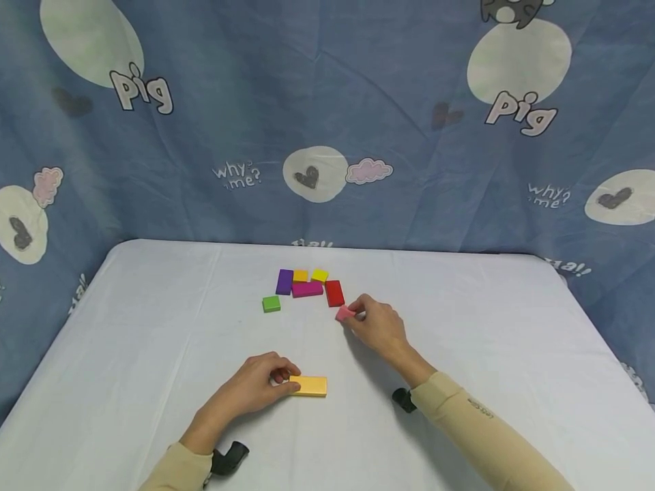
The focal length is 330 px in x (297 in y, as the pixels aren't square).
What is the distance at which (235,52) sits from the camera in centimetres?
44.6

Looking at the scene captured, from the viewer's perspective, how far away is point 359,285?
0.687m

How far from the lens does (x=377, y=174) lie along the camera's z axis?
64.2 centimetres

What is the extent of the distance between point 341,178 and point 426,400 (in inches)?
16.84

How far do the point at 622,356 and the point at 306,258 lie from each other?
2.082 feet

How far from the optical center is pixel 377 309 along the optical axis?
541mm

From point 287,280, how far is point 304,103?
36.6 centimetres

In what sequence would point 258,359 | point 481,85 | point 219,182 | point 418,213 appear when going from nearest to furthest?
1. point 258,359
2. point 481,85
3. point 219,182
4. point 418,213

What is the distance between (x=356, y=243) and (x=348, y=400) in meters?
0.376

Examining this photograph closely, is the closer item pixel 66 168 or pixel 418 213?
pixel 66 168

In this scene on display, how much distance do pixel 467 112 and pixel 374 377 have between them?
51.7 cm

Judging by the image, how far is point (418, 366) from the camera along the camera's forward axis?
18.45 inches

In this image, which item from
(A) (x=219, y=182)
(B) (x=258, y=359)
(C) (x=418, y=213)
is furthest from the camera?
(C) (x=418, y=213)

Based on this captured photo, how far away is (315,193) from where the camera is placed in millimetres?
644

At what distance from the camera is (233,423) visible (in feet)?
1.557

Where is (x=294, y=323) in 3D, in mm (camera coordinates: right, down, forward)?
(-61, 161, 610)

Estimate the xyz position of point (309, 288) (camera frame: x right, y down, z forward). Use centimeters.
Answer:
(-3.6, 9.6, 67.1)

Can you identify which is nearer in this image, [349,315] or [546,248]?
[349,315]

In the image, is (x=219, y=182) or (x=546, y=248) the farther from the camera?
(x=546, y=248)

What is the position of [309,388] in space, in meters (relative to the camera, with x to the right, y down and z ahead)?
(-0.029, 0.249, 0.517)

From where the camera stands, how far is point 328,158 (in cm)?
58.8

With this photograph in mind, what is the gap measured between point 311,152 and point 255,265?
0.289 metres

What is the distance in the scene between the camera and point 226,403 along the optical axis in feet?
1.365
